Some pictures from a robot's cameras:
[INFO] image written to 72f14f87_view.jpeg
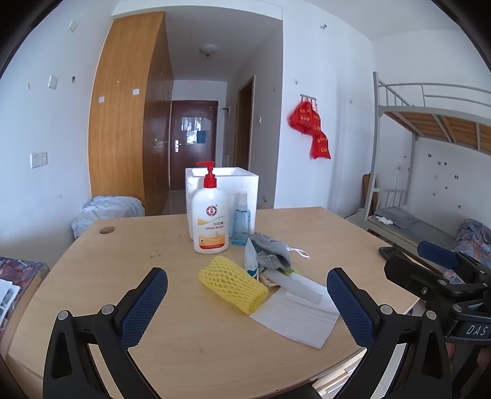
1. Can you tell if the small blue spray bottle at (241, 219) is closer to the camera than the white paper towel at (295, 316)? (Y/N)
N
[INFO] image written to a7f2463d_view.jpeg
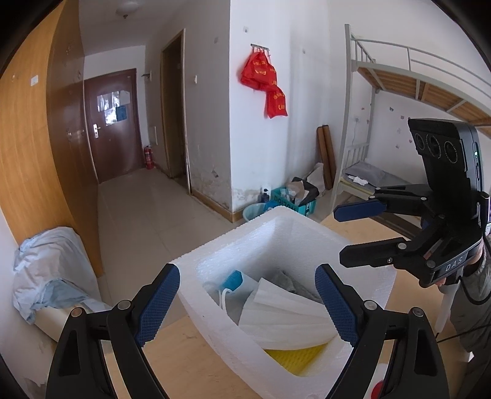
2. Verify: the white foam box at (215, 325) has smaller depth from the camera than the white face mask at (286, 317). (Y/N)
Y
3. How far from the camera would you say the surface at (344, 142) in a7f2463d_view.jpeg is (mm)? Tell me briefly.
Depth: 1301 millimetres.
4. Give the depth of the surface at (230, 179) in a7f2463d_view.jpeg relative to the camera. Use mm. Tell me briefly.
I'd estimate 1571 millimetres.
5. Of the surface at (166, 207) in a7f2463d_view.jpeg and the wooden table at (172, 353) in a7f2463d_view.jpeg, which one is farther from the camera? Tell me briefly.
The surface at (166, 207) in a7f2463d_view.jpeg, by depth.
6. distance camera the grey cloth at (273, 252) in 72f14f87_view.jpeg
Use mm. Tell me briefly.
Estimated at 349 millimetres.
